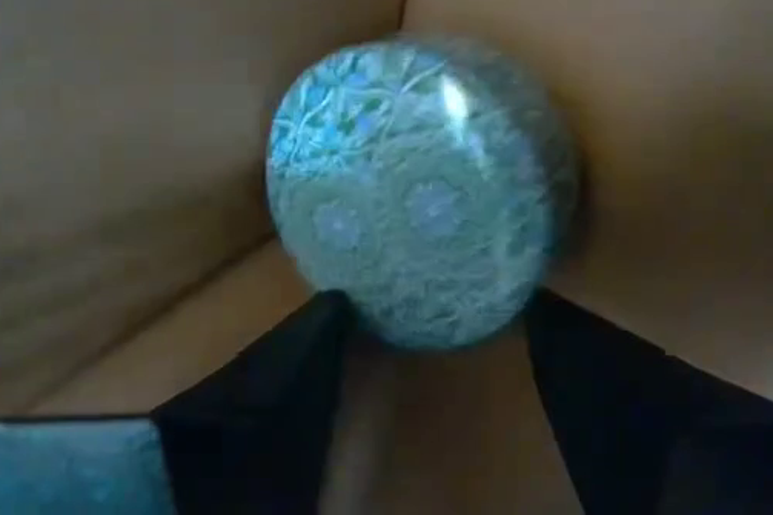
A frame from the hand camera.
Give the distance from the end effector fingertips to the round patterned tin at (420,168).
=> Estimated at 3.6 cm.
